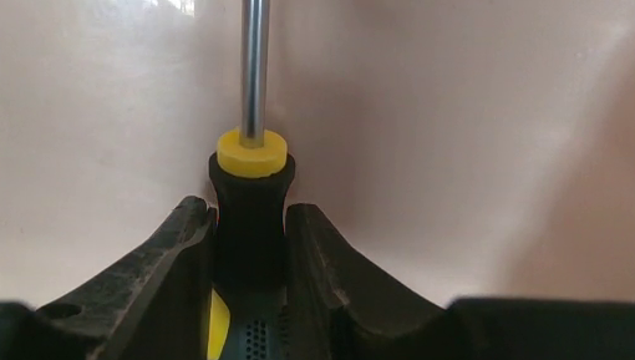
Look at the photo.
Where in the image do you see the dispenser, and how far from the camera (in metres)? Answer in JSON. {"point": null, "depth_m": null}
How far is the screwdriver from where the picture was taken? [metres] A rough figure will do. Answer in JSON. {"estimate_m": 0.13}
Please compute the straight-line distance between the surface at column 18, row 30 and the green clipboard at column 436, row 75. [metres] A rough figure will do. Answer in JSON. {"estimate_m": null}
